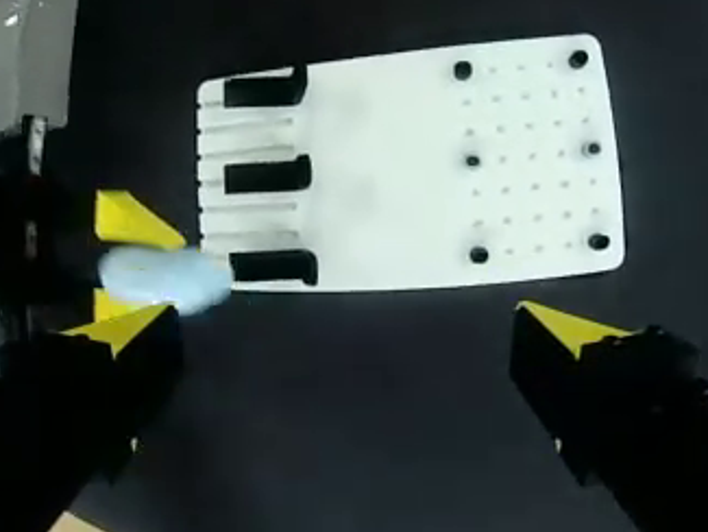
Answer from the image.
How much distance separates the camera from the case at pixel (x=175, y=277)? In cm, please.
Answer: It's roughly 17.5 centimetres from the lens.
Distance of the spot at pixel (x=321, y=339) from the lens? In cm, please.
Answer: 32.8 centimetres or so.
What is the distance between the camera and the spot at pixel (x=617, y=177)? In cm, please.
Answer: Roughly 26.3 centimetres from the viewpoint.
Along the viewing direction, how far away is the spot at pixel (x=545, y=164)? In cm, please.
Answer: Maybe 27.3 centimetres.
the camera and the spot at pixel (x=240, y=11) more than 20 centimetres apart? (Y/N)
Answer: Y
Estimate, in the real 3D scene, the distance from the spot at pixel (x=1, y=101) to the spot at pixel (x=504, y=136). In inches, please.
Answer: My estimate is 21.3 inches.
